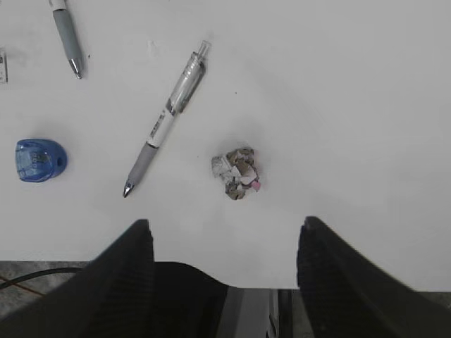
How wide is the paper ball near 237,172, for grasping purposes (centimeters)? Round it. 3 cm.
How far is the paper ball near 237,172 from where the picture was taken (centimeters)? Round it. 27 cm.
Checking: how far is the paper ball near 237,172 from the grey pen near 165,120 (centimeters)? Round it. 8 cm.
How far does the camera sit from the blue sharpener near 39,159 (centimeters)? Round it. 30 cm.
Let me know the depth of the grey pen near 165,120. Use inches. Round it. 11 in.
